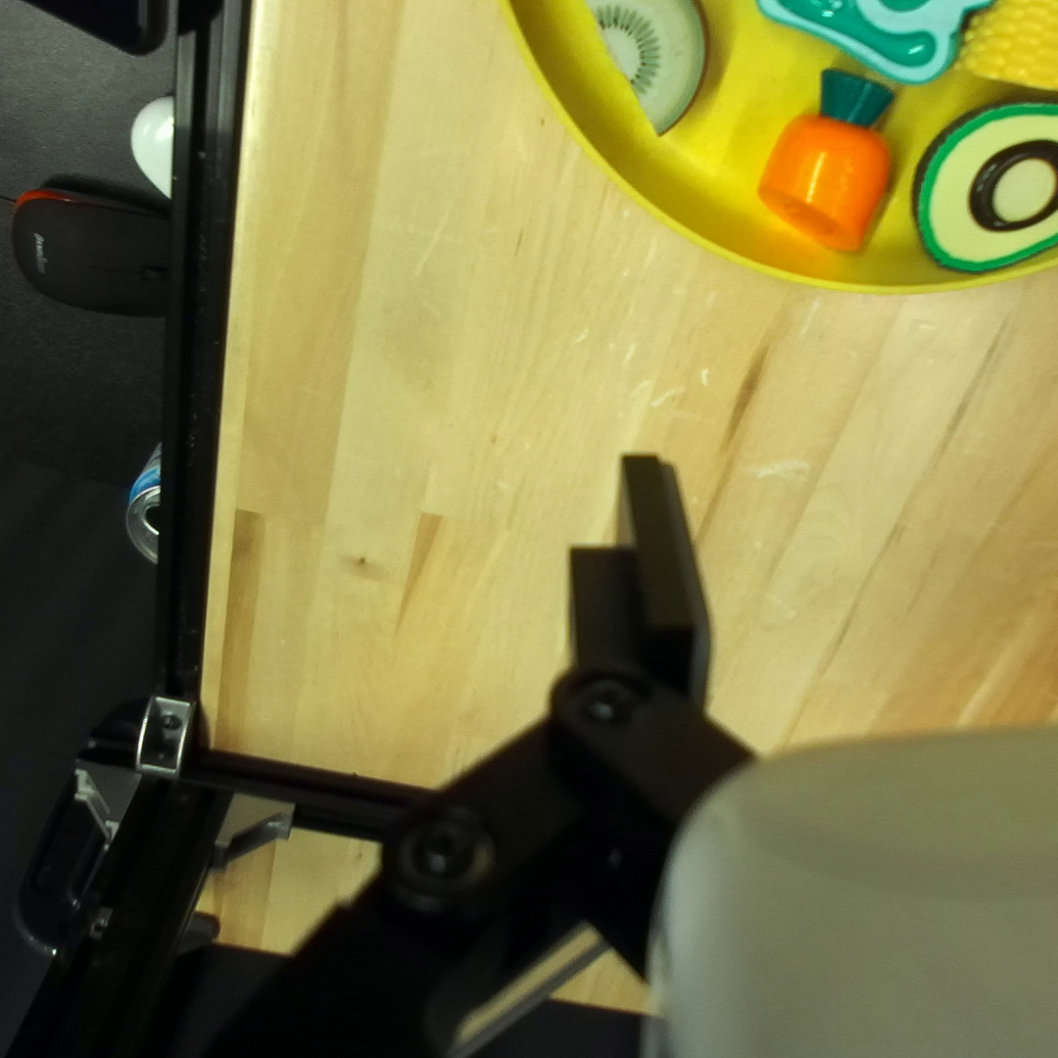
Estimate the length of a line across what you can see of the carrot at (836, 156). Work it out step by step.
True size ≈ 3.3 cm
Opposite edges: (782, 133), (889, 180)
Size in pixels = √((889 - 782)² + (180 - 133)²) = 117 px
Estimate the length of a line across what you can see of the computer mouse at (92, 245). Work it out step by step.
True size ≈ 6.3 cm
Opposite edges: (83, 307), (99, 198)
Size in pixels = √((99 - 83)² + (307 - 198)²) = 110 px
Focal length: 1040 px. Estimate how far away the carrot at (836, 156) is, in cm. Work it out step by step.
Distance = focal length × true size / size in pixels = 1040 × 3.3 / 117 = 29.3 cm
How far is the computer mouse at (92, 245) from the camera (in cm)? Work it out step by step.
Distance = focal length × true size / size in pixels = 1040 × 6.3 / 110 = 59.6 cm
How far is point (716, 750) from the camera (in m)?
0.095
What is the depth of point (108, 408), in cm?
64.5
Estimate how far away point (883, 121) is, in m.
0.308
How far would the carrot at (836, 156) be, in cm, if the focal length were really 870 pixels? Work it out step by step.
Distance = focal length × true size / size in pixels = 870 × 3.3 / 117 = 24.5 cm
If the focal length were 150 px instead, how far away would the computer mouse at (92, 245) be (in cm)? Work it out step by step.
Distance = focal length × true size / size in pixels = 150 × 6.3 / 110 = 8.6 cm
